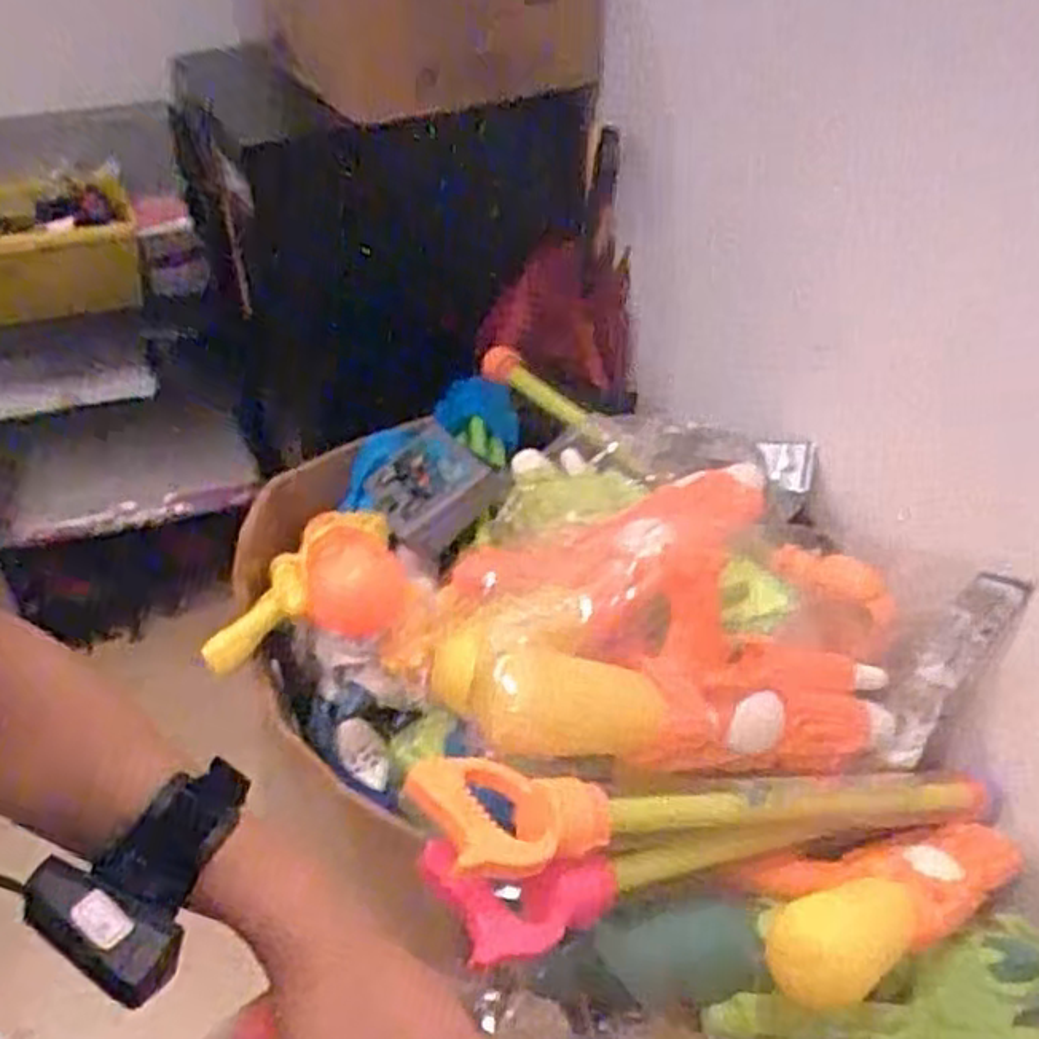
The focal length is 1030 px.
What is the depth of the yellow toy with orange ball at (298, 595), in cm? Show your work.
Edge pixels: (202, 646), (404, 583)
Physical size ~ 18.9 cm
Size in pixels = sqrt((404 - 202)**2 + (646 - 583)**2) = 212 px
Distance = focal length * physical size / size in pixels = 1030 * 18.9 / 212 = 91.8 cm
